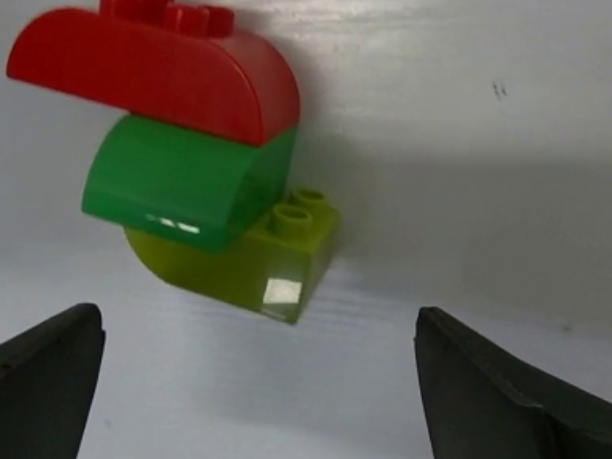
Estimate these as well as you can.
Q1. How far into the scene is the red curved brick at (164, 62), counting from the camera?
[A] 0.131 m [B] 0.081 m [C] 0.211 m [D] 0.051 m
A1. A

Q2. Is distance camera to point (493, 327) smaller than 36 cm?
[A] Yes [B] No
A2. A

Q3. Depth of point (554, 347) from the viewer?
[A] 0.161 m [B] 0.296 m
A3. A

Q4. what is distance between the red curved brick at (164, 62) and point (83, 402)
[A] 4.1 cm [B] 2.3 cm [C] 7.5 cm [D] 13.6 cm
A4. C

